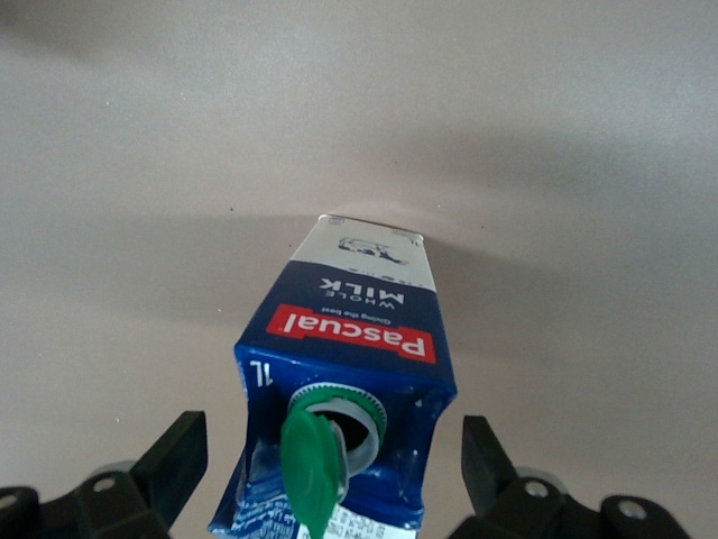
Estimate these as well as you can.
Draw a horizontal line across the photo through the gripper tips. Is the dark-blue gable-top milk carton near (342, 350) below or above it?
above
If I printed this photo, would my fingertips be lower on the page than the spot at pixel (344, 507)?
no
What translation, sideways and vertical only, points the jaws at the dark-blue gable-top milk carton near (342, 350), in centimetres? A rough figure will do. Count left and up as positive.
(0, 4)
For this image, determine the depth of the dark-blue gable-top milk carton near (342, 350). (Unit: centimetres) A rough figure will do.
13
